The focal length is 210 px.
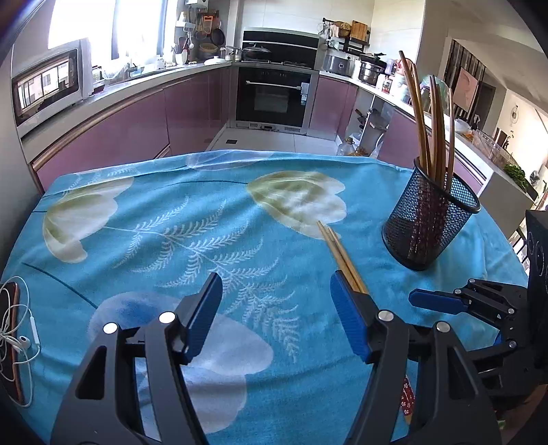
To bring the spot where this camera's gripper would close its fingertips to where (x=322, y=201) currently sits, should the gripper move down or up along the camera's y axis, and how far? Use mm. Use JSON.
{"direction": "up", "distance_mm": 59}

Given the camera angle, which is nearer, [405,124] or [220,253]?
[220,253]

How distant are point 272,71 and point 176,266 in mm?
2263

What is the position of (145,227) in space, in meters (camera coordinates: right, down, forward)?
(-0.137, 0.006, 0.191)

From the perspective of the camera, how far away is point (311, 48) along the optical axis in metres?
1.857

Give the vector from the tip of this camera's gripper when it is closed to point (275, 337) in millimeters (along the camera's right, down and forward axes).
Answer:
(0, 51, 8)

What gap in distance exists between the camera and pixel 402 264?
19.9 centimetres

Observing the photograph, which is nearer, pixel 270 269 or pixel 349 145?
pixel 270 269

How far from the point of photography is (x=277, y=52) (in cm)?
189.2

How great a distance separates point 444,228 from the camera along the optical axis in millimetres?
156

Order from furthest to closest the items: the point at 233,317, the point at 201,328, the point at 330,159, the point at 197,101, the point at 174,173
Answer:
1. the point at 197,101
2. the point at 330,159
3. the point at 174,173
4. the point at 233,317
5. the point at 201,328

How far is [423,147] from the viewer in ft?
0.564

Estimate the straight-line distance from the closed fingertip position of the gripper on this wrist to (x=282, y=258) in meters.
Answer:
0.060

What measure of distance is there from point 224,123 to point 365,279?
230.5 cm

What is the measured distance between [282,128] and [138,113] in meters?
1.862

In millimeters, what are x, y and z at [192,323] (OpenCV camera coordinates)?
(-34, 42, 74)

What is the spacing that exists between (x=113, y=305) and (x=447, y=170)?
368 mm

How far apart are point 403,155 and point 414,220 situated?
41.66 inches

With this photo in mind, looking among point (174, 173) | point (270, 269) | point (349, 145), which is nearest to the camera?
point (270, 269)

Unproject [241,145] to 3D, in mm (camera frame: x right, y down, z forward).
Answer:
(-324, -726, 1929)

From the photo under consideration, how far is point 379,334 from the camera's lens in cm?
6.7

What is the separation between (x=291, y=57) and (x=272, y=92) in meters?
0.603

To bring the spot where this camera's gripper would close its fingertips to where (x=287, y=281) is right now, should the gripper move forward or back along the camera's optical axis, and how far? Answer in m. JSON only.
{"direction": "forward", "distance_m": 0.044}

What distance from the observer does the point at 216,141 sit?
6.358 feet

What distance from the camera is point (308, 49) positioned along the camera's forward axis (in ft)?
6.116

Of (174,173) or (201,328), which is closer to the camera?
(201,328)

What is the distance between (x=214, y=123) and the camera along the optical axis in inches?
68.16
